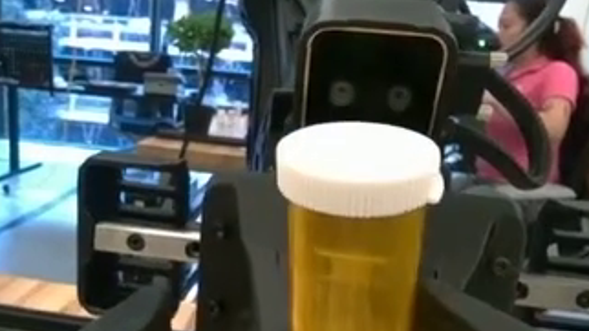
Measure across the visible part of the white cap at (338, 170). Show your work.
True size: about 2.6 cm
Edge pixels: (277, 170), (439, 170)
Size in the image = 439 - 277 = 162 px
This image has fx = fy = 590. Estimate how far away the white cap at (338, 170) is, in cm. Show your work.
Depth = focal length * true size / size in the image = 590 * 2.6 / 162 = 9.5 cm
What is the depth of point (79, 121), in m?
4.22
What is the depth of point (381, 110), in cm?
19.8
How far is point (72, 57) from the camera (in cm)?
412.0
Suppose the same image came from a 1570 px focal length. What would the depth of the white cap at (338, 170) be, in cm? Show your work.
Depth = focal length * true size / size in the image = 1570 * 2.6 / 162 = 25.2 cm
